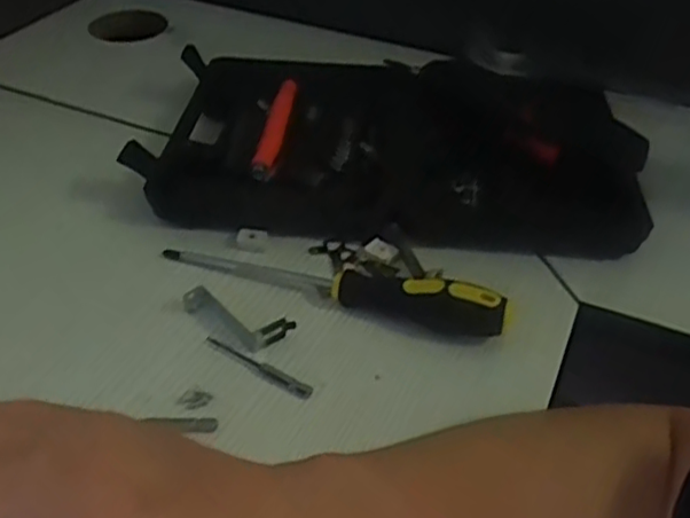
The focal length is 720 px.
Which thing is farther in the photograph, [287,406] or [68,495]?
[287,406]

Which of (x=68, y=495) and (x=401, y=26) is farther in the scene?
(x=401, y=26)

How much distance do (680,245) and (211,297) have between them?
1.065ft

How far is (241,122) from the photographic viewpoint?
572mm

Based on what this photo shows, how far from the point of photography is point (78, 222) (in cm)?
51.1

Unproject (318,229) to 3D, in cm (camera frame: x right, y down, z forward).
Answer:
(-1.9, -2.0, 49.8)

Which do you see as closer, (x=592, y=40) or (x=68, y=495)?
(x=68, y=495)

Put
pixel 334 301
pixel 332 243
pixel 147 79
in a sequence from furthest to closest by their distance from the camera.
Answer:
pixel 147 79, pixel 332 243, pixel 334 301

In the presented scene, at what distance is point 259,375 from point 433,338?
10.5 cm

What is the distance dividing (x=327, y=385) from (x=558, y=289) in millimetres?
167

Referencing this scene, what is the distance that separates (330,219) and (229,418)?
0.566ft

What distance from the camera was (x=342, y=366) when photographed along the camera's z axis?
0.406m

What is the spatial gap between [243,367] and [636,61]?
404mm

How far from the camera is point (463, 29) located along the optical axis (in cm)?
69.5

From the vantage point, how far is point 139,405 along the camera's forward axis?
0.395 meters

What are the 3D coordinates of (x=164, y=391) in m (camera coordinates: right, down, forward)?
(-0.099, 0.073, 0.398)

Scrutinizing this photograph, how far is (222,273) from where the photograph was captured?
1.517 ft

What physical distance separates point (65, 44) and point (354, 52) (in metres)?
0.297

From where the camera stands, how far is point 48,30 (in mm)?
766

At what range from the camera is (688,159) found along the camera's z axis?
0.579 m

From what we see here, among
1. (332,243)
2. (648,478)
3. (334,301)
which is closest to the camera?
(648,478)

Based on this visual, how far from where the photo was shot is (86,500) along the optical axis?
6.14 inches

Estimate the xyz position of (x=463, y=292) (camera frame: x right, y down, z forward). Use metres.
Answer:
(0.068, 0.019, 0.413)
